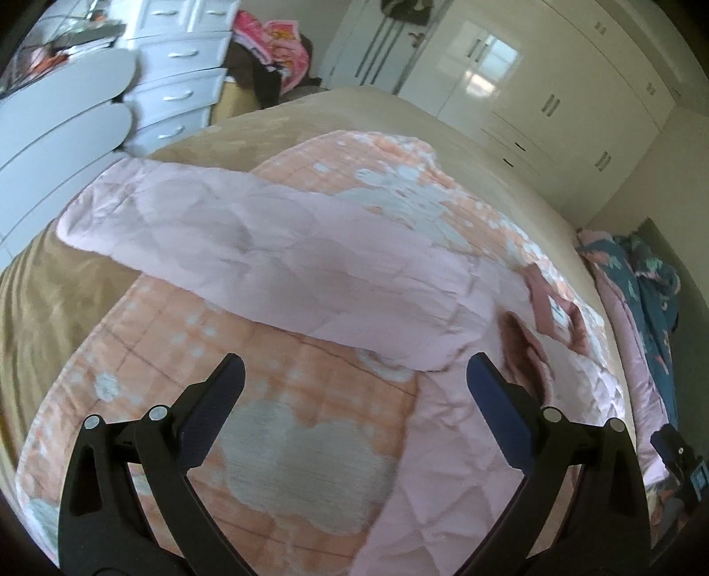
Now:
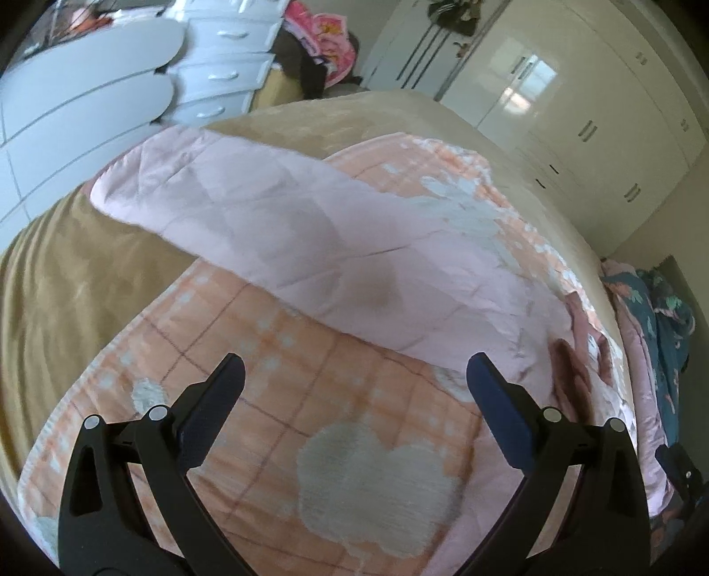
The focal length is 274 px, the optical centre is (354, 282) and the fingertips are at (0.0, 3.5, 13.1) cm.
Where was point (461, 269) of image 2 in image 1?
[381, 253]
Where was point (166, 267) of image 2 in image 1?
[118, 283]
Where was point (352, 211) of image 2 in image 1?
[268, 213]
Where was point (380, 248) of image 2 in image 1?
[294, 243]
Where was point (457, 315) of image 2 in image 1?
[369, 297]
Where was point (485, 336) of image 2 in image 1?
[406, 315]
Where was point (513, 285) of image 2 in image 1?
[450, 263]
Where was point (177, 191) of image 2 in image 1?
[120, 219]
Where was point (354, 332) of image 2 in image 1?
[267, 321]
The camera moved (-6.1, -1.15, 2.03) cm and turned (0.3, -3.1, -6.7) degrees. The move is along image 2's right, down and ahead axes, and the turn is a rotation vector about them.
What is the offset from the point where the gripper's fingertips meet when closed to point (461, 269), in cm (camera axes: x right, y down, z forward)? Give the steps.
Match in image 1: (381, 253)
Lens distortion: too large to triangulate
Depth by eye ≈ 26.1 cm
Right of the camera ≈ 10.8 cm
Down from the camera ≈ -1.3 cm
Offset = (right, down, depth) - fingertips = (10.8, -1.3, 26.1) - (0.0, 3.5, 13.1) = (10.8, -4.8, 13.0) cm
Between the fingers? no
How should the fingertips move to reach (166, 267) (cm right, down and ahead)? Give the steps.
Match in image 1: (118, 283)
Lens distortion: too large to triangulate
Depth by eye ≈ 16.8 cm
Right of the camera ≈ -13.9 cm
Down from the camera ≈ -1.1 cm
Offset = (right, down, depth) - fingertips = (-13.9, -1.1, 16.8) - (0.0, 3.5, 13.1) = (-13.9, -4.6, 3.7) cm
Between the fingers? no
